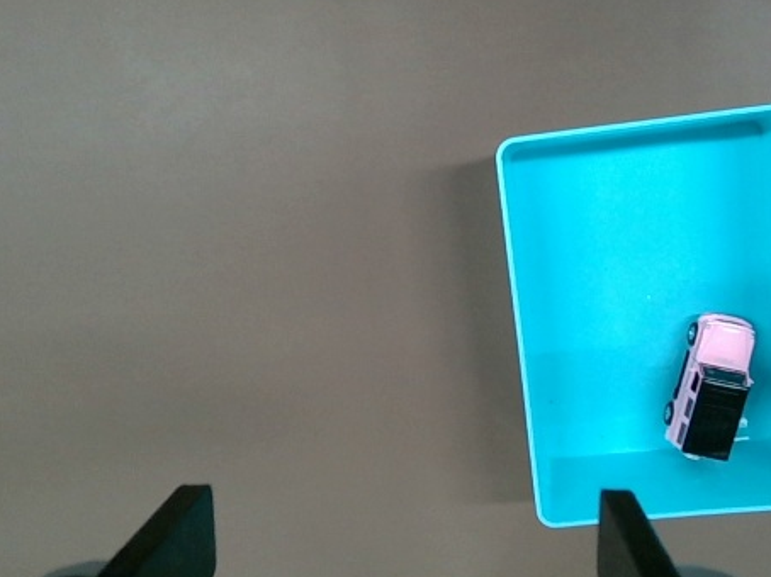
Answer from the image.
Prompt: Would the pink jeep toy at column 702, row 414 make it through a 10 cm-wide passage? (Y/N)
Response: Y

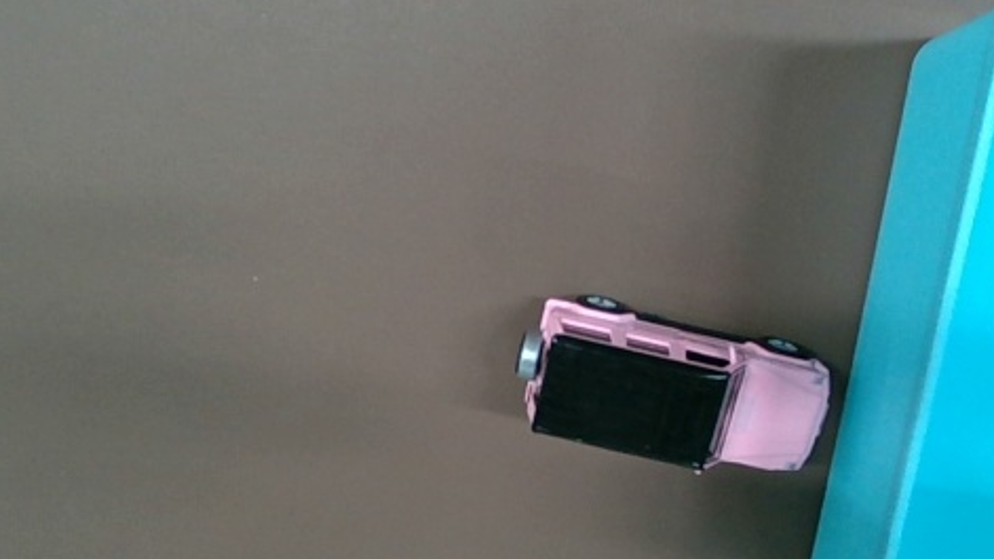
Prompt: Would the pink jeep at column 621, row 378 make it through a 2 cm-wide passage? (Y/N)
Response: N

